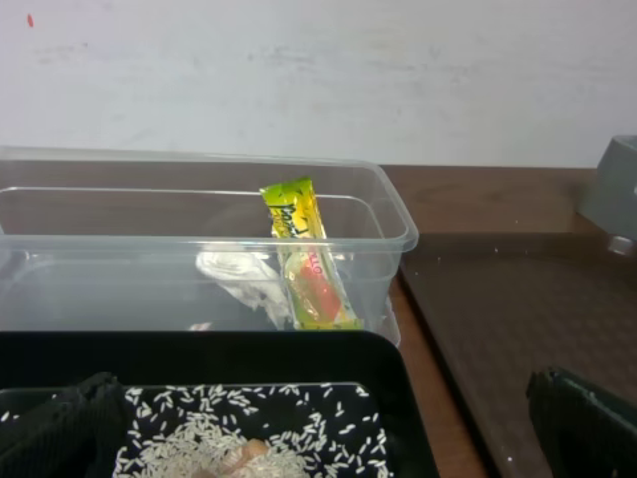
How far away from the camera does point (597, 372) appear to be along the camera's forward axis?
1.053 ft

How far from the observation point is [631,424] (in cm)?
6.5

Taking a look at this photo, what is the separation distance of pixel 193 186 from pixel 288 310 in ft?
0.48

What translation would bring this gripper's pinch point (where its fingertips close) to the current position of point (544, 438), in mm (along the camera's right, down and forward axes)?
(45, 7, -9)

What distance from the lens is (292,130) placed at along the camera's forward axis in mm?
588

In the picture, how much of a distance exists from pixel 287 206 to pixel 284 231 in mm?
20

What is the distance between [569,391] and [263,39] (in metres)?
0.53

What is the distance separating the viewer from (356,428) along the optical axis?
267mm

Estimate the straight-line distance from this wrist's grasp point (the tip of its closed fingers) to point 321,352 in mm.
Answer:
192

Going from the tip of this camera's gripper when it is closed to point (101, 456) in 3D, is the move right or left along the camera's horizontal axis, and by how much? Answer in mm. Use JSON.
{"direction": "left", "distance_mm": 46}

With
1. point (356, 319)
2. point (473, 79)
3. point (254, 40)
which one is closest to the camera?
point (356, 319)

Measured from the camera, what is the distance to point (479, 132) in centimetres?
63.4

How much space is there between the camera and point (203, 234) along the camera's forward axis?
389mm

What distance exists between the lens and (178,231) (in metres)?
0.39

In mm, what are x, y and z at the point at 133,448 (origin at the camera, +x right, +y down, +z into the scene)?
(-105, 118, 243)

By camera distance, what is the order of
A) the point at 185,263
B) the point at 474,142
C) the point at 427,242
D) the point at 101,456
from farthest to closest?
1. the point at 474,142
2. the point at 427,242
3. the point at 185,263
4. the point at 101,456

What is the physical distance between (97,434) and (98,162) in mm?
305

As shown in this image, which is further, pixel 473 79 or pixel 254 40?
pixel 473 79

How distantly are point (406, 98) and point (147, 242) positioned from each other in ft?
1.48

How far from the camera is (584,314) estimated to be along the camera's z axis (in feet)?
1.24

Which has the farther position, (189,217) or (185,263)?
(189,217)

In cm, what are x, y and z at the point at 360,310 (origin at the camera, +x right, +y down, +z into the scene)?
(2.9, 4.9, 30.1)

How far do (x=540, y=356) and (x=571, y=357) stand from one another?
0.082 feet

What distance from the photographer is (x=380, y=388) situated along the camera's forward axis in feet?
0.92

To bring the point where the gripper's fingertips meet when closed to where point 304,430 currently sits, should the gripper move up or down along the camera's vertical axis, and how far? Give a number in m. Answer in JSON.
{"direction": "down", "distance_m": 0.083}

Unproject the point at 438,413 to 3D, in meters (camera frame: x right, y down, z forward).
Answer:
(0.079, 0.115, 0.282)

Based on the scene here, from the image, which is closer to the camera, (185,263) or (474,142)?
(185,263)
